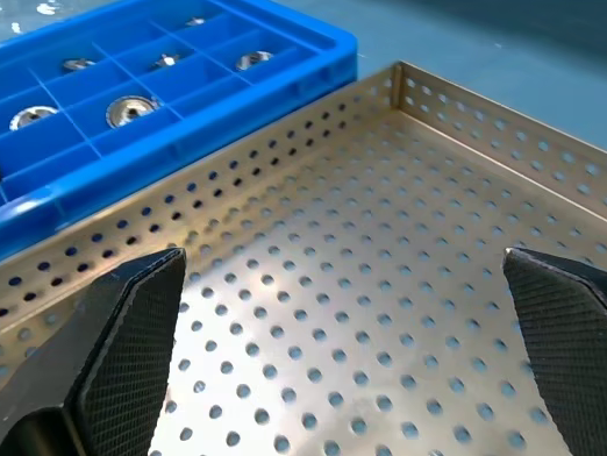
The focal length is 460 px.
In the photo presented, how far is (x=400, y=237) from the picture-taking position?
260 mm

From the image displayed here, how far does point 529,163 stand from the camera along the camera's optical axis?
0.277 m

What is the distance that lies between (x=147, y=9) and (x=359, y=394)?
0.380m

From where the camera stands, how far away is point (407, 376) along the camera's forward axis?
0.678 ft

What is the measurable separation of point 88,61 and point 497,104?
0.327 metres

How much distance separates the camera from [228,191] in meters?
0.286

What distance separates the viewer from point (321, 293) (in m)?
0.240

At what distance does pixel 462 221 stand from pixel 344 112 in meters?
0.111

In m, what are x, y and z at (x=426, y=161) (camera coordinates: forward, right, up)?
(0.300, 0.079, 0.044)

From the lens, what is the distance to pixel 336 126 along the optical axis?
1.038 ft

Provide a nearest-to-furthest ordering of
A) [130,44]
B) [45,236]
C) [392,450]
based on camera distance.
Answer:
[392,450] → [45,236] → [130,44]

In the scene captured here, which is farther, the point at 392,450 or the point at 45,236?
the point at 45,236

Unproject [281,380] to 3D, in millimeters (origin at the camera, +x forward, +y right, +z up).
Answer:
(212, -10, -71)

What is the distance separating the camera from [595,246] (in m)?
0.243

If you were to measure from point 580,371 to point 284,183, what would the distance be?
0.766ft

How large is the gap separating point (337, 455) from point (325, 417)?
0.016 metres

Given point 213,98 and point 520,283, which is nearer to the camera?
point 520,283

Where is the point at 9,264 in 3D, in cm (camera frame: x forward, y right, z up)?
(22.0, -14.5, -1.8)

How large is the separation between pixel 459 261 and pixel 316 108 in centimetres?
13.1

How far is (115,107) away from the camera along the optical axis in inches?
12.59

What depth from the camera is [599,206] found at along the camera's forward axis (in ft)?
0.834

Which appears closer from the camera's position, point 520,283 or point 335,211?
point 520,283

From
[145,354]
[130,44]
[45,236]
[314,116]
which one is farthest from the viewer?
[130,44]
